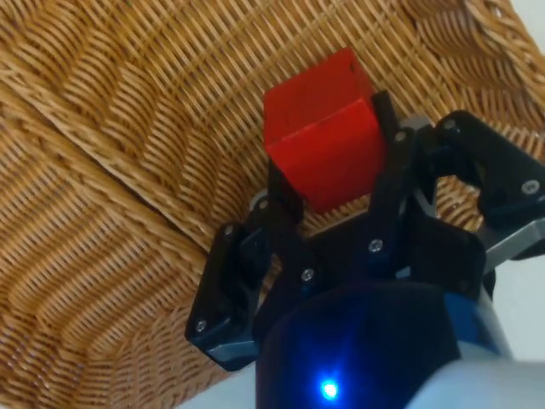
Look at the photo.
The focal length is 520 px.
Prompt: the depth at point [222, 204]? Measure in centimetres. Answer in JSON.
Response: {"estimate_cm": 30.2}

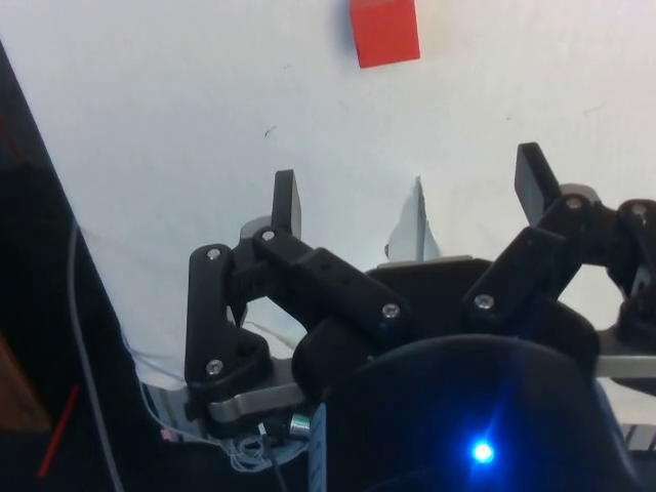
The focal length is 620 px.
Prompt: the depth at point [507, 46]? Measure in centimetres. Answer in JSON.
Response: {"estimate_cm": 53.5}

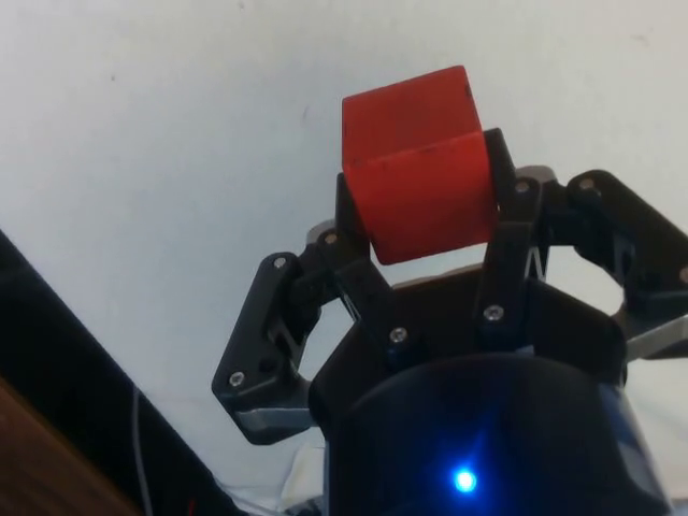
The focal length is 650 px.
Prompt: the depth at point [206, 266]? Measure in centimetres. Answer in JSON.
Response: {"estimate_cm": 59.5}

